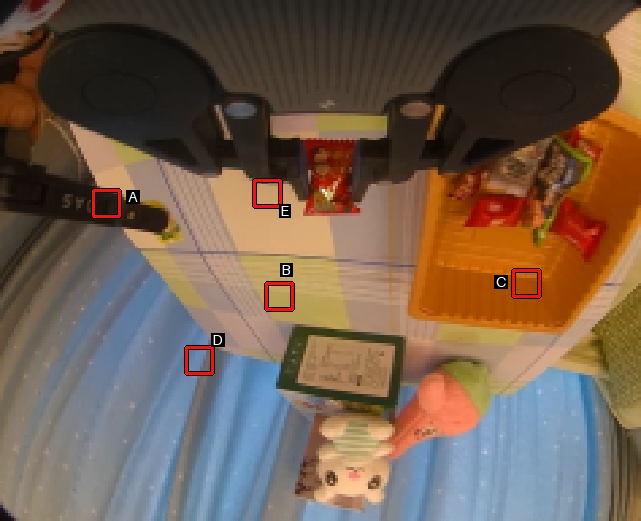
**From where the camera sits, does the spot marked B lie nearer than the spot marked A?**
no

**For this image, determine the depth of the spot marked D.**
803 mm

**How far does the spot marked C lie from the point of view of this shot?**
320 mm

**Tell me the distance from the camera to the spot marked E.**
336 mm

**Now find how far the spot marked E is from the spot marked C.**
339 mm

